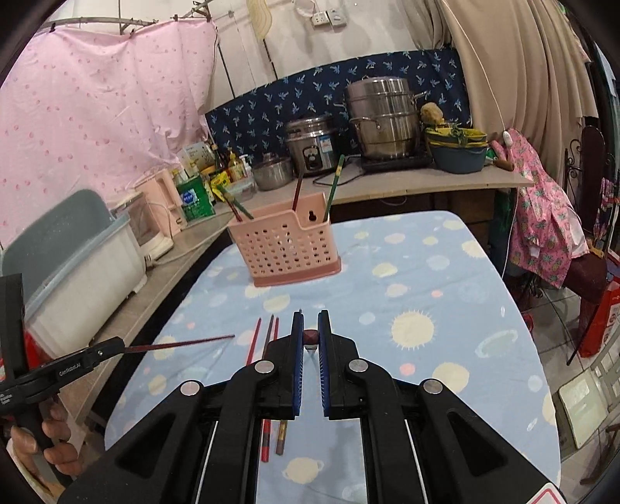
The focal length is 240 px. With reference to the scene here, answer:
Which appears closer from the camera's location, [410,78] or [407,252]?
[407,252]

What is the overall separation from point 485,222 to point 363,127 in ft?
1.966

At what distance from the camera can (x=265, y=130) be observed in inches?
46.28

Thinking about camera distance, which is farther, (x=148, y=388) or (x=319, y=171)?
(x=319, y=171)

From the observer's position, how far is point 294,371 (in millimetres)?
77

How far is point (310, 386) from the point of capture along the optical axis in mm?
277

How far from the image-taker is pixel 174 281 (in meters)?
0.510

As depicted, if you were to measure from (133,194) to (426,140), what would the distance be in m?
1.072

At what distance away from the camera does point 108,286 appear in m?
0.395

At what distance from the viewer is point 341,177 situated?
90.1 centimetres

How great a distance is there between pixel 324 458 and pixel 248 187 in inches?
37.61

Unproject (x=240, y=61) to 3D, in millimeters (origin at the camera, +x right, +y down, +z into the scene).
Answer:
(-416, -1167, 1005)

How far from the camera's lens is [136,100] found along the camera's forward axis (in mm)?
673

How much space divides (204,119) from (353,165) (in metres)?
0.926

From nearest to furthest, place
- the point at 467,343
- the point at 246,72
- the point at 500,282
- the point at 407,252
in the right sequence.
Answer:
the point at 467,343, the point at 500,282, the point at 407,252, the point at 246,72

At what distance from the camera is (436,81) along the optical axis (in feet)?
2.610

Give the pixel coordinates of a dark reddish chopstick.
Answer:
[310,337]

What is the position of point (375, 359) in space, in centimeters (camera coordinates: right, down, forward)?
(8.2, 12.8, 28.4)
